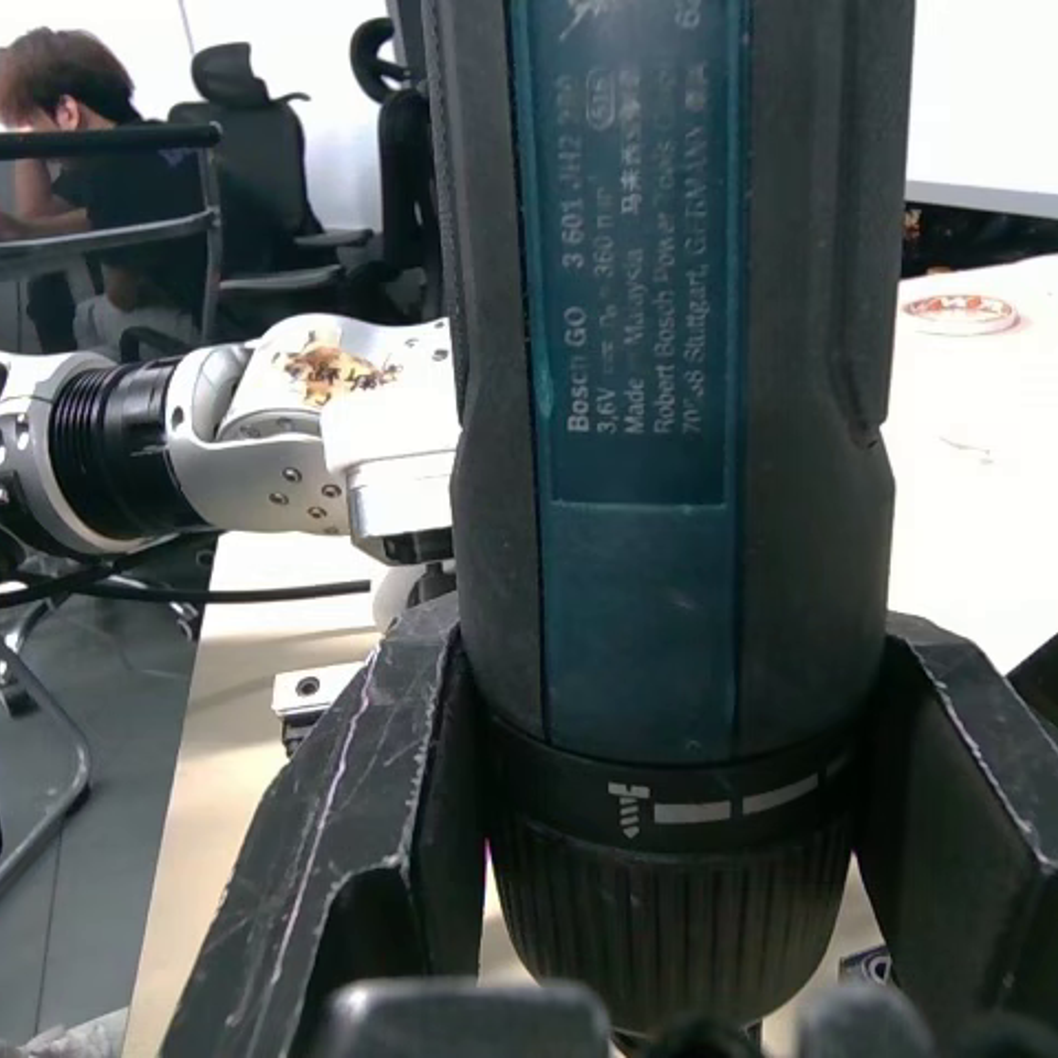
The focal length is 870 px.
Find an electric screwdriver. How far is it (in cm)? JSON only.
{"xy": [673, 175], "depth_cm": 5.7}
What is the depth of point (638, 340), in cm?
6.0
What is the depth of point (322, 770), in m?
0.06
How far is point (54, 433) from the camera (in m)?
0.26
